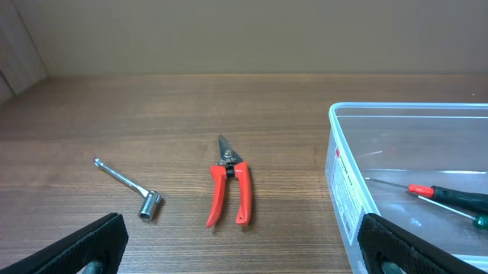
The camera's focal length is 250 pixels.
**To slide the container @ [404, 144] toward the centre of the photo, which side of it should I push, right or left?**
Right.

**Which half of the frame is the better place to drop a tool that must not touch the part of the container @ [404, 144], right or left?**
Left.

